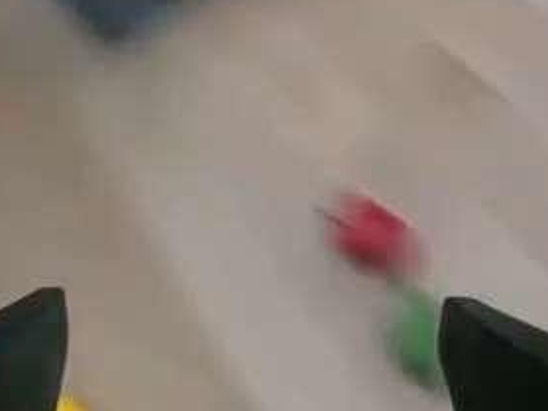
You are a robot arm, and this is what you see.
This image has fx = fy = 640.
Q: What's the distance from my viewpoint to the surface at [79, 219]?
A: roughly 37.1 cm
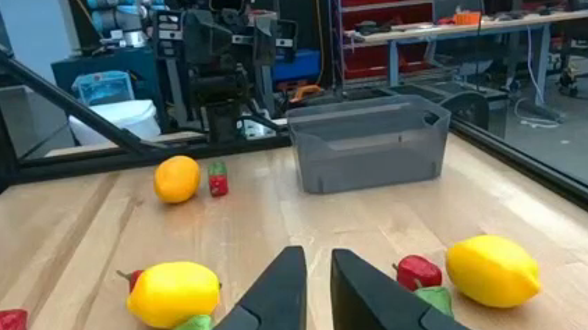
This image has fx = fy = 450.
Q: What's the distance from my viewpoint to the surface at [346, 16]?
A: roughly 365.9 cm
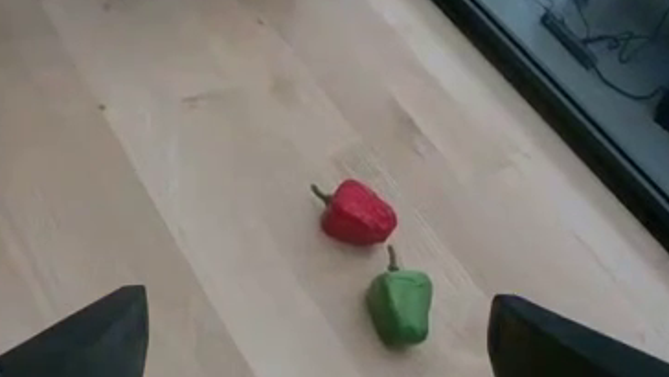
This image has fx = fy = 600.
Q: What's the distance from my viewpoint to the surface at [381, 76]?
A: roughly 41.9 cm
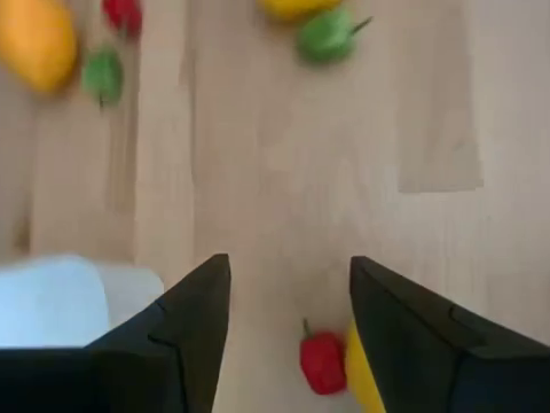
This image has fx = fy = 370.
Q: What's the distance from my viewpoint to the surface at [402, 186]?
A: roughly 24.2 cm
